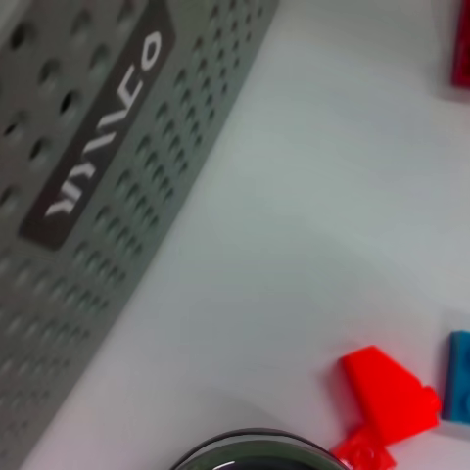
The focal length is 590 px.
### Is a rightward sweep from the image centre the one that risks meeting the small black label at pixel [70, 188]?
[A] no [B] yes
A

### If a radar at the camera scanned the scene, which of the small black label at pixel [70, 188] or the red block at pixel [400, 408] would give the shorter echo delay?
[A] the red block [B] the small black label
B

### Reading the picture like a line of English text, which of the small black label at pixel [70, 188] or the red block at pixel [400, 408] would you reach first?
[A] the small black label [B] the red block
A

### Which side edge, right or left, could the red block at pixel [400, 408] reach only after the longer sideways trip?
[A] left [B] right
A

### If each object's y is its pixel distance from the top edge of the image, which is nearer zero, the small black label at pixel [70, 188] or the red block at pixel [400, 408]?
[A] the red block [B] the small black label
B

